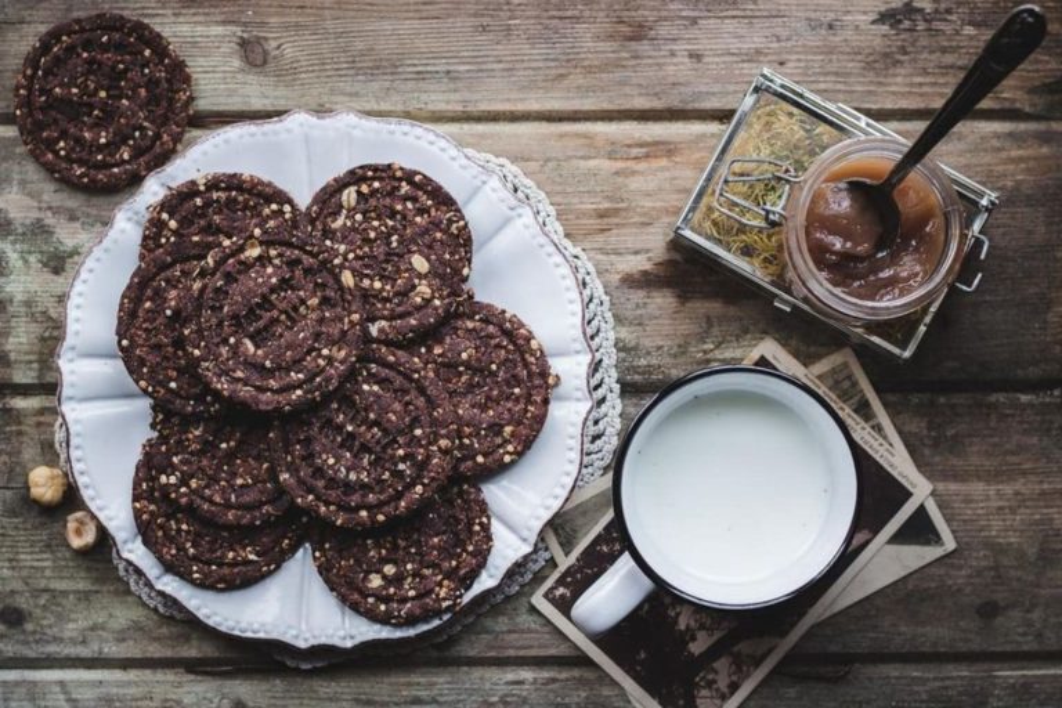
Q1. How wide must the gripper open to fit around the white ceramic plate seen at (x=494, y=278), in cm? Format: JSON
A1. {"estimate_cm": 21.4}

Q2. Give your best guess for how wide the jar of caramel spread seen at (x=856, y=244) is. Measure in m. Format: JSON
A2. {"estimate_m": 0.071}

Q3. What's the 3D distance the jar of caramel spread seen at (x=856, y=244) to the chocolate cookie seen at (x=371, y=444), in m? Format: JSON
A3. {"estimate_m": 0.206}

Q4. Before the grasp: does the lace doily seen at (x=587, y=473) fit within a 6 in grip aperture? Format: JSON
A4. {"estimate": false}

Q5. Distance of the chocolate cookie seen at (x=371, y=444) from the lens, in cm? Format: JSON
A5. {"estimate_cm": 61.2}

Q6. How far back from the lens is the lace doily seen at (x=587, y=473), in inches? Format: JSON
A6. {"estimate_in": 26.0}

